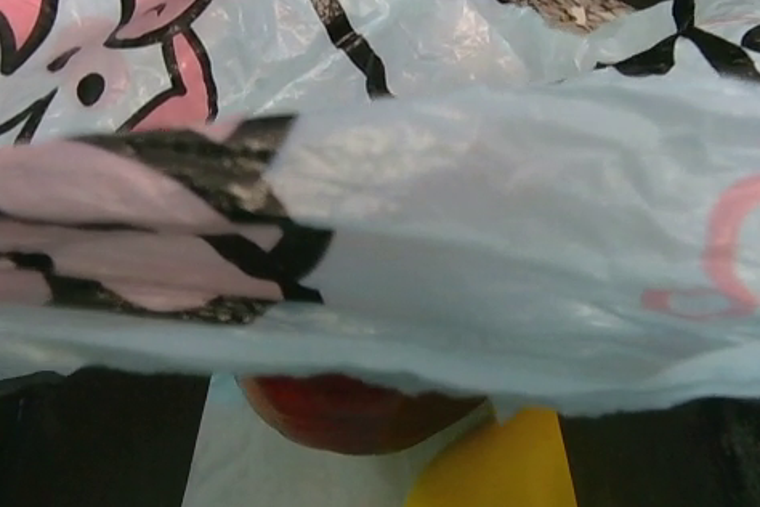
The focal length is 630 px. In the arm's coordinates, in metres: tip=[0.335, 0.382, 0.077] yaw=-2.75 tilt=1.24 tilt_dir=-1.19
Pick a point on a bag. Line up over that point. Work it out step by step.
Bag: pixel (637, 215)
Going straight down, the gripper lands at: (379, 313)
Gap right in the image ≈ 0.027 m
Gap up in the image ≈ -0.016 m, after correcting for the viewing angle (in raw pixels, the point is above the landing spot)
Image right, in the arm's axes = (cos(yaw), sin(yaw)) = (cos(-2.75), sin(-2.75)) = (-0.924, -0.382)
Image up, in the arm's axes = (-sin(yaw), cos(yaw)) = (0.382, -0.924)
Move = gap right * image right + gap up * image up = 0.027 * (-0.924, -0.382) + (-0.016) * (0.382, -0.924) = (-0.031, 0.004) m
New position = tip + move = (0.335, 0.382) + (-0.031, 0.004) = (0.304, 0.386) m
Length of the move = sqrt((-0.031)^2 + 0.004^2) = 0.031 m
Lined up to begin with (within 0.02 m)? 0.031 >= 0.02, so no
